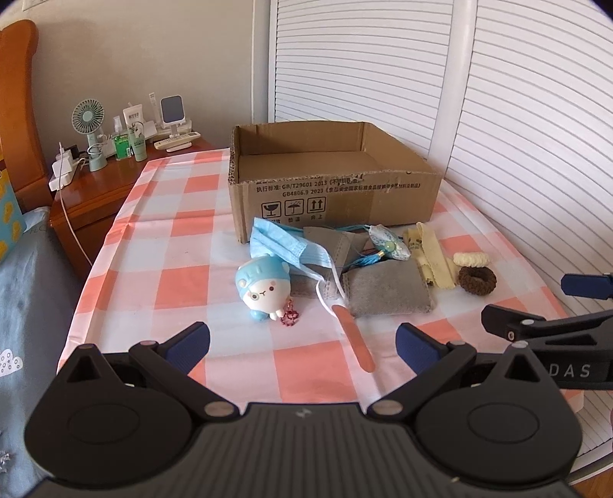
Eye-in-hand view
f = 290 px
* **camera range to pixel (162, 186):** 42.7 cm
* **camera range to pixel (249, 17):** 77.1 cm
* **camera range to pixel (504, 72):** 32.0 cm
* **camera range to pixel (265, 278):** 22.8 cm
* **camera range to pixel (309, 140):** 49.8 cm
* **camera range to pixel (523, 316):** 11.9 cm
